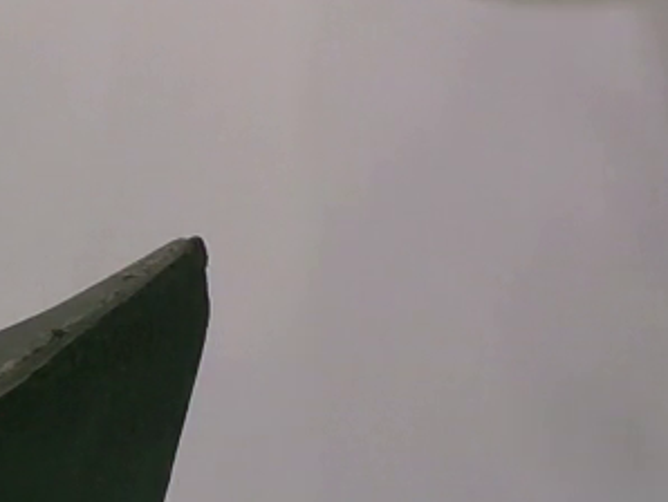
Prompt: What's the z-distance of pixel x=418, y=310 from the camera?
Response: 637 millimeters or so.

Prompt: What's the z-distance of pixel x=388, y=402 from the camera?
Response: 643 millimeters or so.

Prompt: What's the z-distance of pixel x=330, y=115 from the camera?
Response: 617 millimeters or so.

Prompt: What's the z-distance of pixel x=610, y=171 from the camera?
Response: 634 millimeters or so.

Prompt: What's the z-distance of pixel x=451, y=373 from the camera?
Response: 642 millimeters or so.

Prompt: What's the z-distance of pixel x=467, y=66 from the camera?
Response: 622 millimeters or so.

